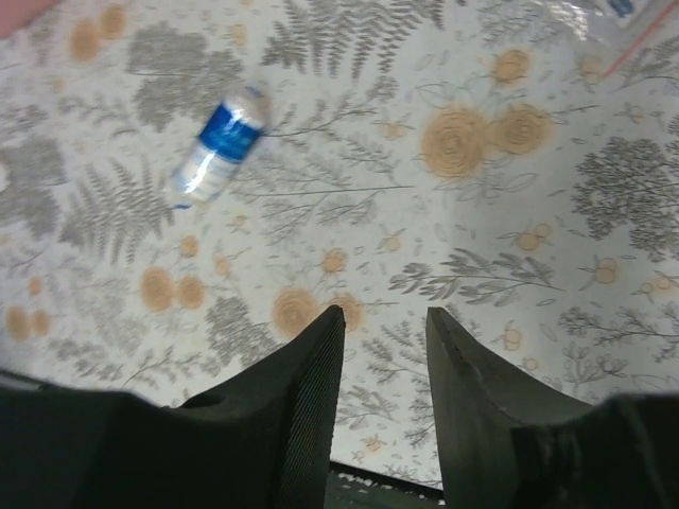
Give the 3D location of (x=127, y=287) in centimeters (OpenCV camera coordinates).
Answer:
(-19.3, 3.1, 44.2)

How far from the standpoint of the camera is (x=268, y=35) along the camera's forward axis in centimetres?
34.9

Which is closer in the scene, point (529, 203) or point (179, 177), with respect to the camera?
point (529, 203)

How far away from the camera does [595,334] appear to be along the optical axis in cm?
25.5

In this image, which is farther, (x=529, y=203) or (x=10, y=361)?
(x=10, y=361)

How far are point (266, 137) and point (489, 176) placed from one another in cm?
17.2

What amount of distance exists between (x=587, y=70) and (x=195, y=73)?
0.294 metres

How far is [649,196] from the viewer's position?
23.7cm

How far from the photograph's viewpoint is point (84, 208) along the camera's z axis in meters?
0.463

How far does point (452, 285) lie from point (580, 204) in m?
0.093

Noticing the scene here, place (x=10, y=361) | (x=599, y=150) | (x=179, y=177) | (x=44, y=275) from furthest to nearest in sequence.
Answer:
(x=10, y=361), (x=44, y=275), (x=179, y=177), (x=599, y=150)

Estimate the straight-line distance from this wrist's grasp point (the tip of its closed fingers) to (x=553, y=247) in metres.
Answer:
0.163

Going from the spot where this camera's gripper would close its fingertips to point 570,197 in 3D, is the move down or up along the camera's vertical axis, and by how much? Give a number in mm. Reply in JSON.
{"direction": "up", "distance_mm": 54}

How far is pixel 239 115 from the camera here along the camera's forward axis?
332 millimetres

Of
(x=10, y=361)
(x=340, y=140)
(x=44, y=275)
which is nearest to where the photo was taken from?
(x=340, y=140)

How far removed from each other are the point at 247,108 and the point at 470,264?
0.190 meters

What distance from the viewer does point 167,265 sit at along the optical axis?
41.7cm

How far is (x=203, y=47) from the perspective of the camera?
380 mm

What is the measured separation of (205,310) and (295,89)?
19.5 cm

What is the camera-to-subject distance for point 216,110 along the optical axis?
13.32 inches

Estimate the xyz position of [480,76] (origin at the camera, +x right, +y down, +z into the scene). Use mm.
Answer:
(87, -110, 278)

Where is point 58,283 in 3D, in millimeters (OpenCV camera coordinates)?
(-281, 30, 490)

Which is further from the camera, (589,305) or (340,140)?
(340,140)

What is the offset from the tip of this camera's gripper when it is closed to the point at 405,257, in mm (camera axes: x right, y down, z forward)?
(30, -18, 161)

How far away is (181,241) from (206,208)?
0.130 ft

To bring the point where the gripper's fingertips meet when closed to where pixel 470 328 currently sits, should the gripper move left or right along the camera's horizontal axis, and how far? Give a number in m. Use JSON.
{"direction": "right", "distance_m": 0.070}

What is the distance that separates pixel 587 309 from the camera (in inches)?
10.09
